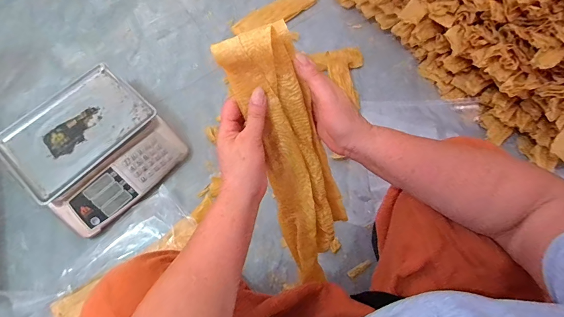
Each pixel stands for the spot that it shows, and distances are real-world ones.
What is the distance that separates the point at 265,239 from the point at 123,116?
1.614 feet

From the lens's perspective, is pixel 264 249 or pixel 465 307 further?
pixel 264 249

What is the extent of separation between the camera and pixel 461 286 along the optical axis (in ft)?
1.31

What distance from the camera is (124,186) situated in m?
0.83

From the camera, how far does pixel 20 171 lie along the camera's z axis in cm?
77.9

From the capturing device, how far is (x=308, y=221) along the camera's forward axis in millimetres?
466

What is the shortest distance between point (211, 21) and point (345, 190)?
2.416 ft

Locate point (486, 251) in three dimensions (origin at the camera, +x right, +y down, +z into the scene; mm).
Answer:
(247, 113, 380)

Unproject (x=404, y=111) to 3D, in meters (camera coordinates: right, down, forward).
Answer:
(0.371, -0.142, 0.953)

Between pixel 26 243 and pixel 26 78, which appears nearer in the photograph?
pixel 26 243

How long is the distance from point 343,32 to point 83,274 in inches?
41.70

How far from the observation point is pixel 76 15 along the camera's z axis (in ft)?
3.53

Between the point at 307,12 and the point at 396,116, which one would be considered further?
the point at 307,12

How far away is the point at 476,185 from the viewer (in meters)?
0.33

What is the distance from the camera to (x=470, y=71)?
93.9 centimetres

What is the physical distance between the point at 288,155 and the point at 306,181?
0.05 metres

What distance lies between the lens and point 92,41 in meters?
1.04

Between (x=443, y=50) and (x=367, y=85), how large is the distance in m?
0.24

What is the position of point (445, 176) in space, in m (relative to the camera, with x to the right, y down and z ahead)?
(0.177, 0.020, 0.341)

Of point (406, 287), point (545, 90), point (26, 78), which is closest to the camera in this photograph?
point (406, 287)

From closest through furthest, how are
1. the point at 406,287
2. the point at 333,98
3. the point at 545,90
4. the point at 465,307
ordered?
the point at 465,307
the point at 333,98
the point at 406,287
the point at 545,90

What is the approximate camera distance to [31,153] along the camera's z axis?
2.615 feet

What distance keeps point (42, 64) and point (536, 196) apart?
1289 mm
